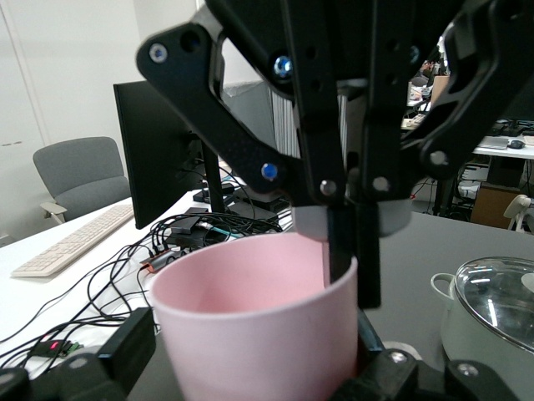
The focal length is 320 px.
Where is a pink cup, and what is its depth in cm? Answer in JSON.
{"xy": [254, 329], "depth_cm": 9.0}
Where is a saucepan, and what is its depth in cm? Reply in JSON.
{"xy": [488, 296], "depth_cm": 49.4}
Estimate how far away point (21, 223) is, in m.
1.97
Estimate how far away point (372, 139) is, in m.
0.10
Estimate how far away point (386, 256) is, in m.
0.86
